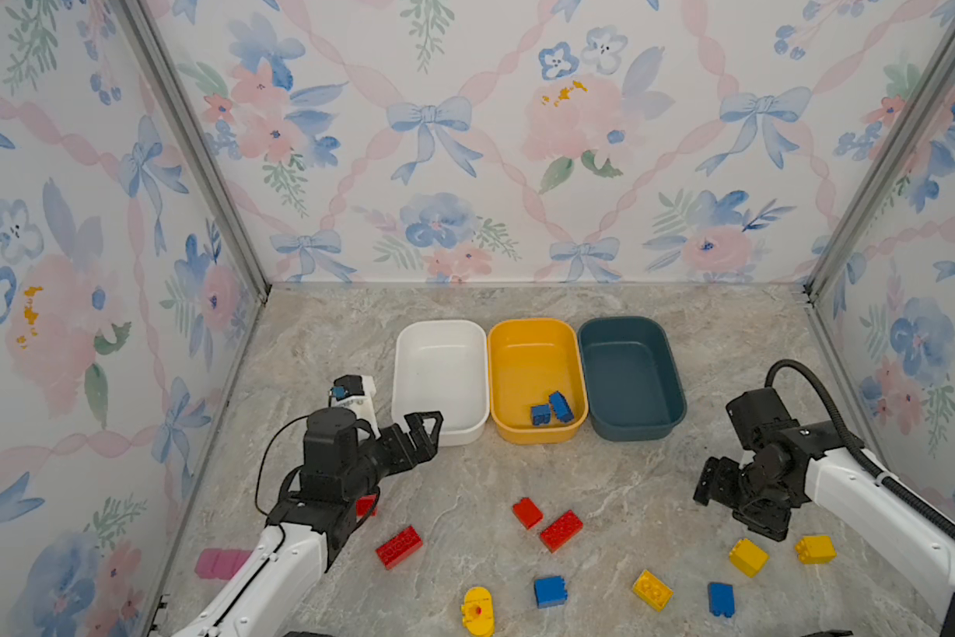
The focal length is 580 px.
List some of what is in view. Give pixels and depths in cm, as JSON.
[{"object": "blue lego brick", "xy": [721, 594], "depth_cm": 84.2}, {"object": "blue lego brick tilted", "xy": [562, 411], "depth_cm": 100.2}, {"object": "yellow plastic container", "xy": [536, 383], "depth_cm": 106.0}, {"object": "white plastic container", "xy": [430, 356], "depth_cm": 114.2}, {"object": "dark teal plastic container", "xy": [634, 386], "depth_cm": 106.6}, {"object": "yellow lego brick", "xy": [811, 548], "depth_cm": 85.4}]
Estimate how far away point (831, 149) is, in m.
1.027
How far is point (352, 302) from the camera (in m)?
1.206
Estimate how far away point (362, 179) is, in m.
1.070
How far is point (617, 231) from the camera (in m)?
1.164
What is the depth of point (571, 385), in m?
1.066
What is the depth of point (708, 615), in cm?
82.8
